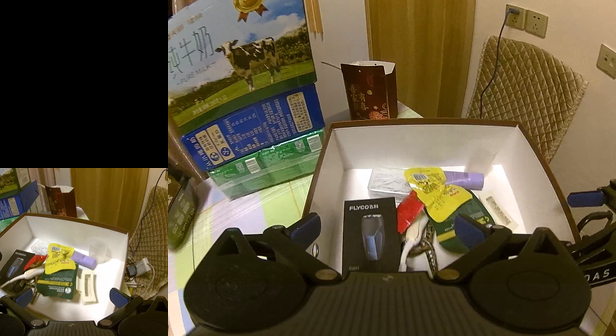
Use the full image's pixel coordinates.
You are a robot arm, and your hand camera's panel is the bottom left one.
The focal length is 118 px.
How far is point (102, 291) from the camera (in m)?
0.295
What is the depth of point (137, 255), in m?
0.758
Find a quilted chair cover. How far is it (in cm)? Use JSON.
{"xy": [166, 239], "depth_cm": 47.8}
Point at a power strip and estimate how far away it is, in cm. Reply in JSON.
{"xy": [140, 268], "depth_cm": 59.5}
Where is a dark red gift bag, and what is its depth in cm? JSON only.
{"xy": [62, 200], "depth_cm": 41.3}
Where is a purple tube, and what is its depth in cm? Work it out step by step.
Pixel: (84, 260)
Edge pixels: (72, 255), (96, 265)
Apparent size = √((96 - 72)² + (265 - 255)²) = 26 px
True size ≈ 7.8 cm
Distance from the camera = focal length · true size / apparent size = 118 · 7.8 / 26 = 35.4 cm
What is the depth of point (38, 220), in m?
0.371
